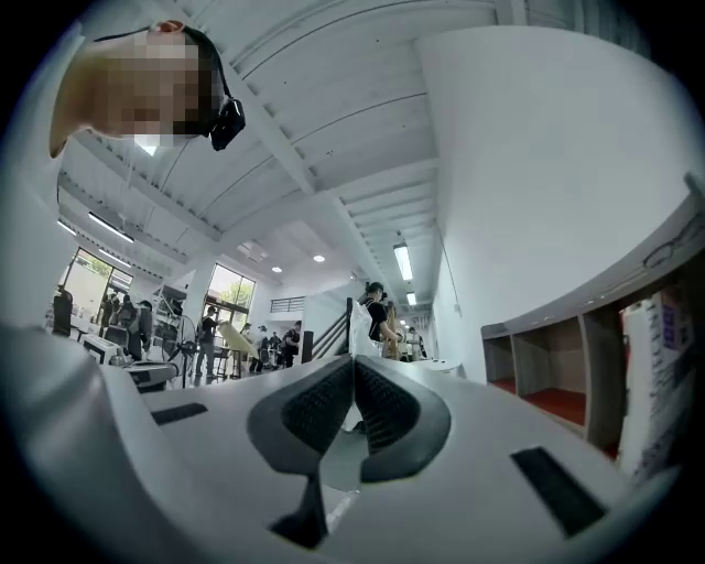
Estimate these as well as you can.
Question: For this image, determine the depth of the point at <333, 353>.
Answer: Around 420cm

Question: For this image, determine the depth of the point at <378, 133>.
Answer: Around 118cm

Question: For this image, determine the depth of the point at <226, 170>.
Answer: Around 139cm

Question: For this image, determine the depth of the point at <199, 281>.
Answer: Around 224cm

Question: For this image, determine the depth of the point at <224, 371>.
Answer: Around 318cm

